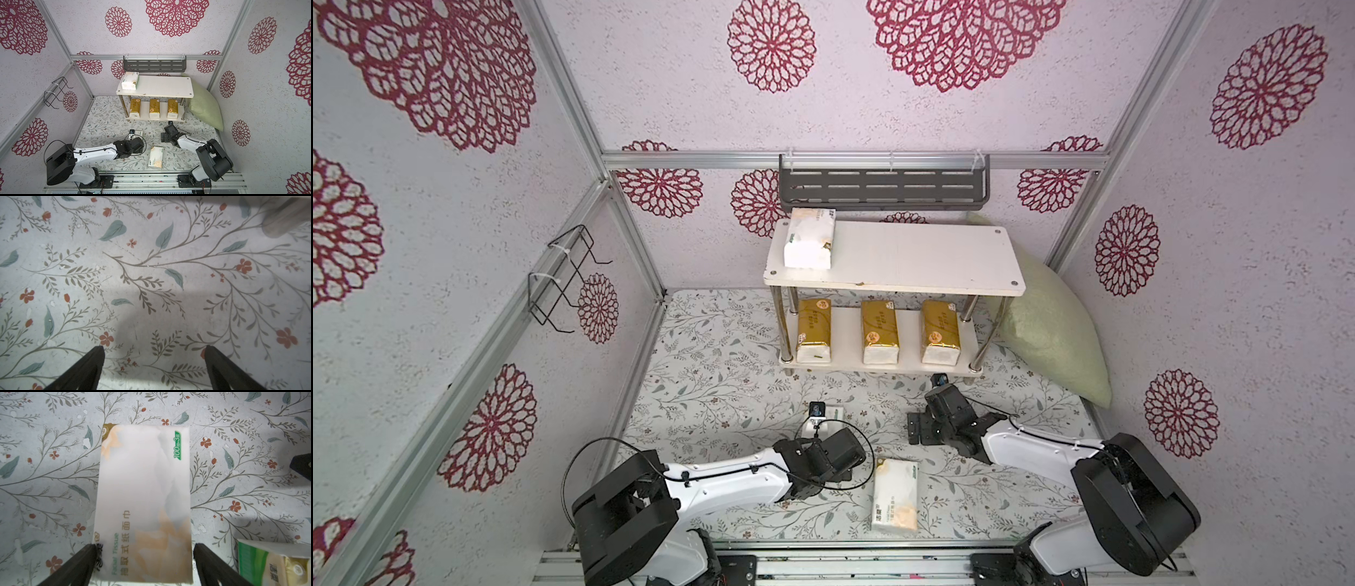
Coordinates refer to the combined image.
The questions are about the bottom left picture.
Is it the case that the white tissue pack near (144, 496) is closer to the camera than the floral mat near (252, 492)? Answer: yes
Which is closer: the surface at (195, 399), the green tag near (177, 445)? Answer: green tag near (177, 445)
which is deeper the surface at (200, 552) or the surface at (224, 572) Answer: surface at (200, 552)
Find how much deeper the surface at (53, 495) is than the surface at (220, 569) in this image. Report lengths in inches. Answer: 2.9
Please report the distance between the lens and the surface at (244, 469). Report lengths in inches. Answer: 6.2
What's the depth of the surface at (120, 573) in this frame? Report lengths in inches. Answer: 3.3
